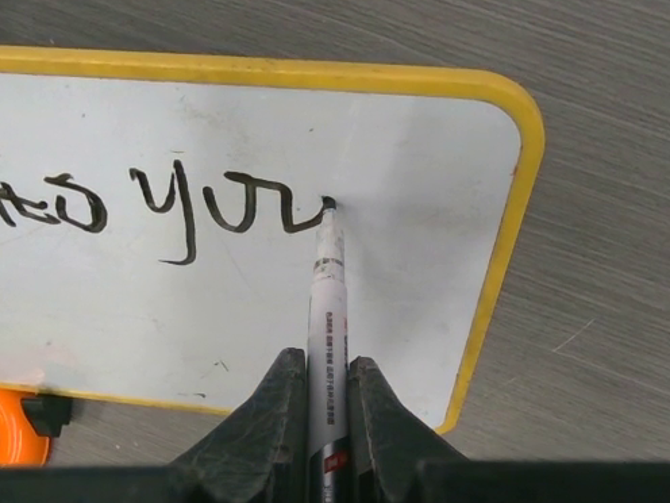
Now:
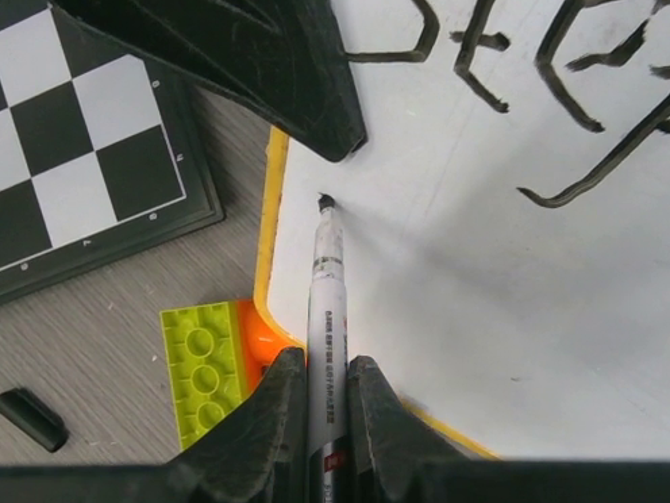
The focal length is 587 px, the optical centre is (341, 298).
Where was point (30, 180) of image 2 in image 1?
out of view
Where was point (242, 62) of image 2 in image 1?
moved
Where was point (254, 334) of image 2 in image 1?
out of view
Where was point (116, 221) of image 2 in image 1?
out of view
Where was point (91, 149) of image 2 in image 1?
out of view
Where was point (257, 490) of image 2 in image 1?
on the gripper
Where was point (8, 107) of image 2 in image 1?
out of view
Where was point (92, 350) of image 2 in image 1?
out of view
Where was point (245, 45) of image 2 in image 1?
out of view
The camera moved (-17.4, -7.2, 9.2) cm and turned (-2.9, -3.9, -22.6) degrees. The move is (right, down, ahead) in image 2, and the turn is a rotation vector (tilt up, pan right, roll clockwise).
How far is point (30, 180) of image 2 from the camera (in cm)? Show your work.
Match in image 1: out of view, so can't triangulate
Depth: about 27.5 cm
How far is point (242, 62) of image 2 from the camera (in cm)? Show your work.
Match in image 1: it moved, so can't triangulate
Depth: about 14.2 cm
